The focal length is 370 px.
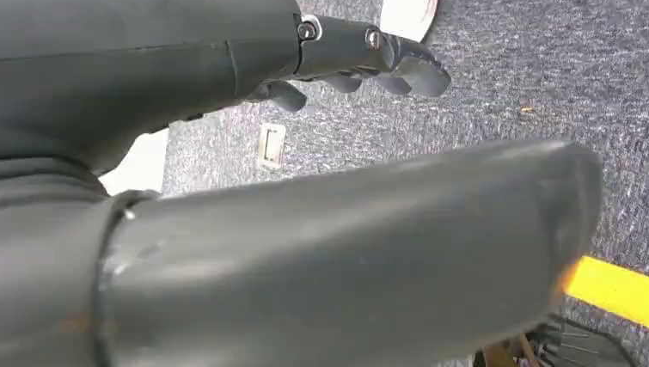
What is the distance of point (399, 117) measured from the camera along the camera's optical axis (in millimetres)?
501

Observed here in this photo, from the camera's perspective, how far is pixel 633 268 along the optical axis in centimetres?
33.7

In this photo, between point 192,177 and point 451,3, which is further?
point 192,177

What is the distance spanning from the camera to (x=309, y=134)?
0.609 metres

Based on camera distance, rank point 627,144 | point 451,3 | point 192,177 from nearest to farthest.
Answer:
point 627,144
point 451,3
point 192,177

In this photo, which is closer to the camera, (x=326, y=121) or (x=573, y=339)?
(x=573, y=339)

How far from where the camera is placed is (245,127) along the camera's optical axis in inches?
28.45

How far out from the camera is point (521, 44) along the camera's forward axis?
404 mm

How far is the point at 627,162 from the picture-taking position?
338 mm

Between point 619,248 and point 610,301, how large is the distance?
54 millimetres

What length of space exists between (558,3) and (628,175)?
197 millimetres

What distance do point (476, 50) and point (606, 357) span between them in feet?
1.168

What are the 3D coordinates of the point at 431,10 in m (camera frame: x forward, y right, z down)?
(0.475, 0.140, -0.227)

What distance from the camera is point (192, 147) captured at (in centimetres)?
83.7

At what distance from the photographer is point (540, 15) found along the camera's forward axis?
0.393m

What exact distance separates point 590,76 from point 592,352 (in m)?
0.277

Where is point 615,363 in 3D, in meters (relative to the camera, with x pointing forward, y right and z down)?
(0.336, 0.279, 0.173)

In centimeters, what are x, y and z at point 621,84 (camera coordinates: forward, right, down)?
(34.3, 28.9, -9.7)

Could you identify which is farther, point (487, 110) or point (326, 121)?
point (326, 121)

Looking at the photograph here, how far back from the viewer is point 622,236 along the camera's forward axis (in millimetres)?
341

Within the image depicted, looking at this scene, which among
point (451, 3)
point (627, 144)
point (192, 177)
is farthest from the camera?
point (192, 177)

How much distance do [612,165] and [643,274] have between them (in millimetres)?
107

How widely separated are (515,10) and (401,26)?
0.147 meters
